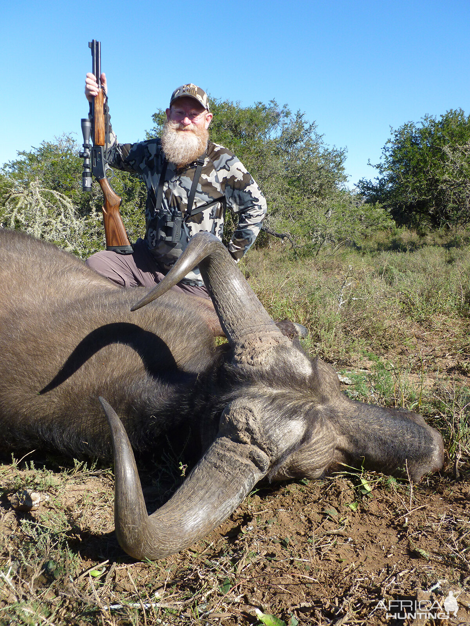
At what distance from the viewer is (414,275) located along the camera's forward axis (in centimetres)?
677

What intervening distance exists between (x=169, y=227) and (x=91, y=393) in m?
2.32

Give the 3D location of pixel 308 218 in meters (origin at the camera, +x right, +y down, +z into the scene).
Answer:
(1.84, -2.37, 10.90)

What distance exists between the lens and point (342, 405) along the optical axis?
97.5 inches

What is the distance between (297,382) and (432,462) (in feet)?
2.77

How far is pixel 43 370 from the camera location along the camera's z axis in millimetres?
2752

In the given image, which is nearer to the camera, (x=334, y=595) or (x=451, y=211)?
(x=334, y=595)

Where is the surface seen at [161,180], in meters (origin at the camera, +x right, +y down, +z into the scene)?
(-0.80, -1.45, 4.73)

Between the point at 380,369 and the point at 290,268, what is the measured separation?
4608 millimetres

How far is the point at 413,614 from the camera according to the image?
165 centimetres

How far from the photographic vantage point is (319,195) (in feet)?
62.5

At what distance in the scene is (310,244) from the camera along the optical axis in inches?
408

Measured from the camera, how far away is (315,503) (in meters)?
2.42

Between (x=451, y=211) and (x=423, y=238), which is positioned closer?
(x=423, y=238)

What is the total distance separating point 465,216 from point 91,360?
16.9 m

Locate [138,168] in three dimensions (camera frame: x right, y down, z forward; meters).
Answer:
(-1.13, -1.69, 5.07)

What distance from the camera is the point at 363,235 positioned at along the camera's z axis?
13977 millimetres

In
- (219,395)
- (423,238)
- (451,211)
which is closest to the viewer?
(219,395)

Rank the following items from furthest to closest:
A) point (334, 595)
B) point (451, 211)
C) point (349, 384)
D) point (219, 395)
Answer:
point (451, 211)
point (349, 384)
point (219, 395)
point (334, 595)

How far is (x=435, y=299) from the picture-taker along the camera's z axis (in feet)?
18.0

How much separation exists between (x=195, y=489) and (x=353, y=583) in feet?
2.55

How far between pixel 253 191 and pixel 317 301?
1516 millimetres

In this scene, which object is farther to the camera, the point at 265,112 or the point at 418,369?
the point at 265,112
